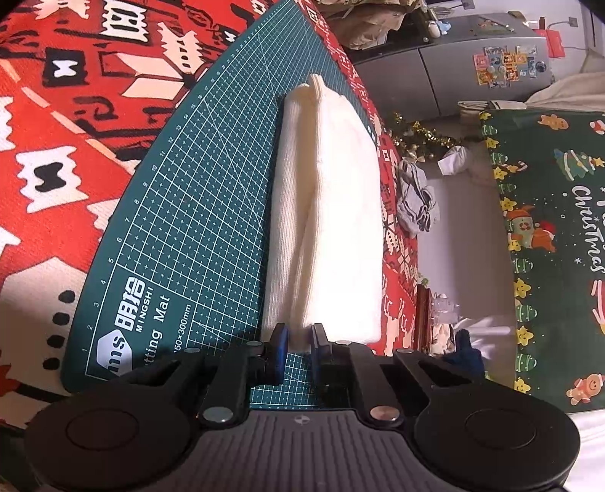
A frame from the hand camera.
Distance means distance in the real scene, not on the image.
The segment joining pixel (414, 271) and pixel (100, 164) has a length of 0.632 metres.
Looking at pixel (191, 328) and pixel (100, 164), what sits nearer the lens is pixel (100, 164).
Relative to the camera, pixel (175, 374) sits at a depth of 0.076 metres.
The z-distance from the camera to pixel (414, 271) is 0.618 metres.
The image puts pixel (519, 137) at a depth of 1.024 metres.
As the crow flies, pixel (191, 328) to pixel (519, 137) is 1.559 metres.
